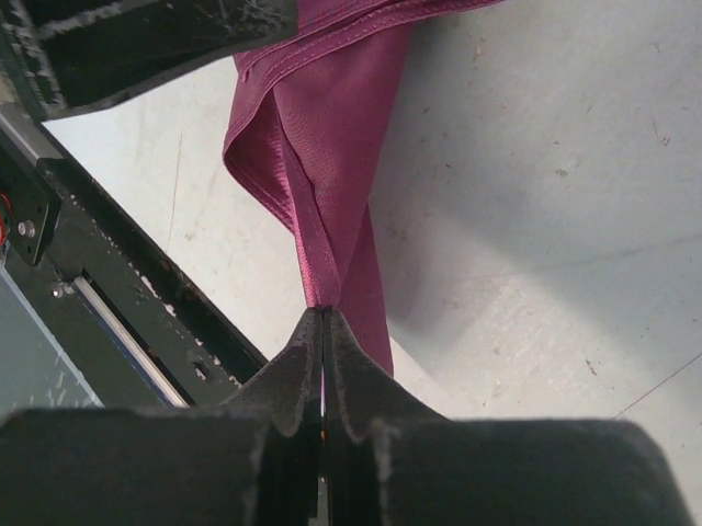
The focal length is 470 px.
Does the spot at column 565, row 262 or the spot at column 98, row 312 sit farther from the camera? Use a full sentence.
Measured from the camera, the farther of the spot at column 565, row 262 and the spot at column 98, row 312 is the spot at column 98, row 312.
Is the spot at column 498, row 412 more remote from the camera than the spot at column 20, row 31? Write 1 for yes and 0 for no.
1
How far back from the lens is the spot at column 203, row 77, in cm? Use a full sentence.
By my estimate, the spot at column 203, row 77 is 26.2 centimeters from the camera.
which is nearer, the spot at column 643, row 83 or the spot at column 236, row 215
Use a full sentence.
Comparing the spot at column 643, row 83 and the spot at column 236, row 215, the smaller distance from the camera belongs to the spot at column 643, row 83.
Distance from the spot at column 498, row 412 to the spot at column 643, row 83, in cm? Use a full sentence.
The real-world distance between the spot at column 643, row 83 and the spot at column 498, row 412 is approximately 13.8 centimeters.
How long would a straight line from the spot at column 20, row 31 to the spot at column 565, row 262 be, in cm? Use a full sentence.
The direct distance between the spot at column 20, row 31 and the spot at column 565, row 262 works out to 18.6 centimeters.
